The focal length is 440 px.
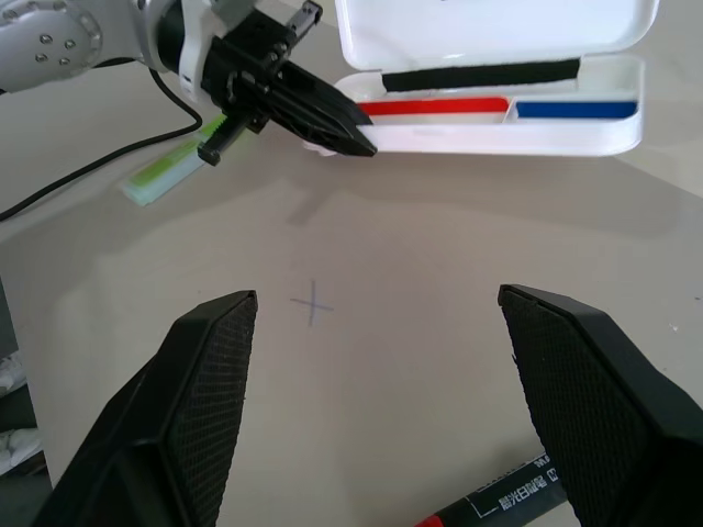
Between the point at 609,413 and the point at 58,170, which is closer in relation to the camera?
the point at 609,413

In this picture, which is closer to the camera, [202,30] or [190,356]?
[190,356]

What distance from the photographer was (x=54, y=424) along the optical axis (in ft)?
0.723

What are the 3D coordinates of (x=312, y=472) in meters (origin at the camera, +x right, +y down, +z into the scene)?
(-0.015, 0.094, 0.194)

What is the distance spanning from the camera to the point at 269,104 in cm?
25.7

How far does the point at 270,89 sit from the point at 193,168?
115 mm

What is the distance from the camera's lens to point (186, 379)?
6.5 centimetres

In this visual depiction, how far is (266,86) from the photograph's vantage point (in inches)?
9.68

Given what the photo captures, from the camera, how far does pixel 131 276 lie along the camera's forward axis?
10.83 inches

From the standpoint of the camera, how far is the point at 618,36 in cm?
25.8

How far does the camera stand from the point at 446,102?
0.941 feet

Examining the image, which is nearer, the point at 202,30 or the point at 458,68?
the point at 202,30

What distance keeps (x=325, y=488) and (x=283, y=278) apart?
12.0 centimetres

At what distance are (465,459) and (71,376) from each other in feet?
0.692

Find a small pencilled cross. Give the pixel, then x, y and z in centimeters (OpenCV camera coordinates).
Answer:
(313, 302), at (-1.9, 2.2, 25.1)

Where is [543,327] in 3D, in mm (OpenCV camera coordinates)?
(38, 12, 83)

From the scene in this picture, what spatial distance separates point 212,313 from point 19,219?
0.321m

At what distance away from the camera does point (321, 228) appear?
282mm
